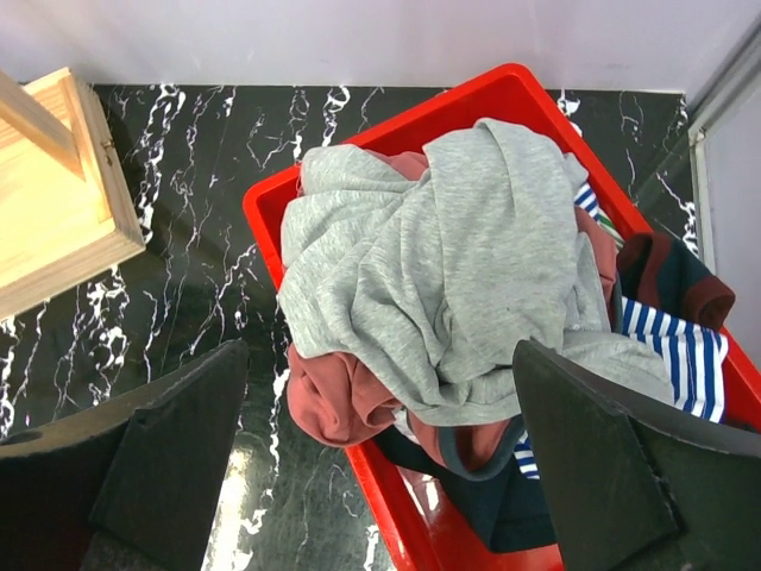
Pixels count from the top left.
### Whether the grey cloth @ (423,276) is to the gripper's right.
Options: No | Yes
Yes

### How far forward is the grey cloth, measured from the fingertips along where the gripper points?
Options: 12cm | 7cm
12cm

